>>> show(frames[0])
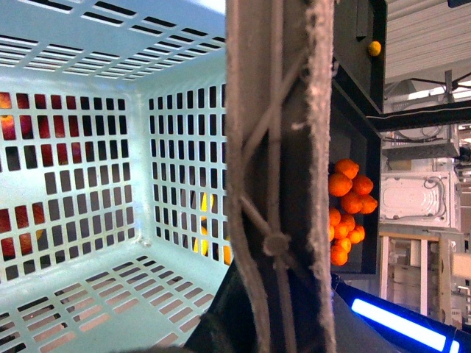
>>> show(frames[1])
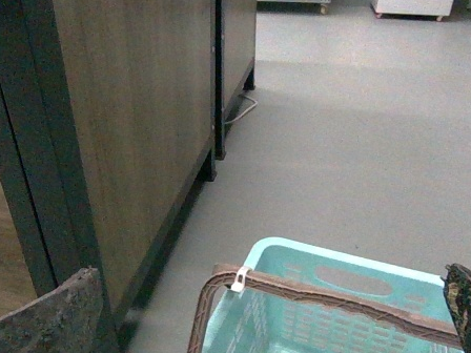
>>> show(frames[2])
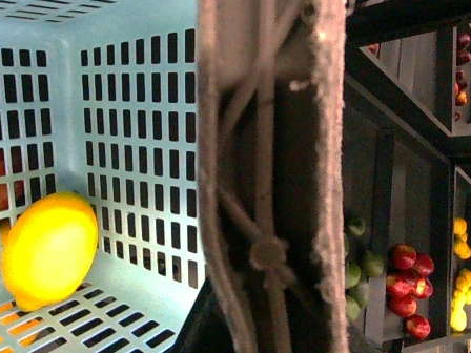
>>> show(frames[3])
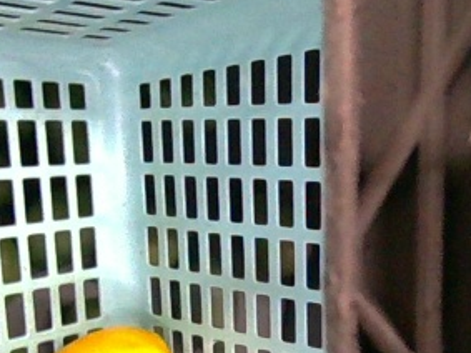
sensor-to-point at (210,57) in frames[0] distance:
24.7 cm.
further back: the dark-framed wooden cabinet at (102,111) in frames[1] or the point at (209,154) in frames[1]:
The point at (209,154) in frames[1].
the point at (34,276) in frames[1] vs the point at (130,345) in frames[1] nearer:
The point at (34,276) in frames[1].
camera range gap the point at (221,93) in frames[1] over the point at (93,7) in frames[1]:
66.3 cm.
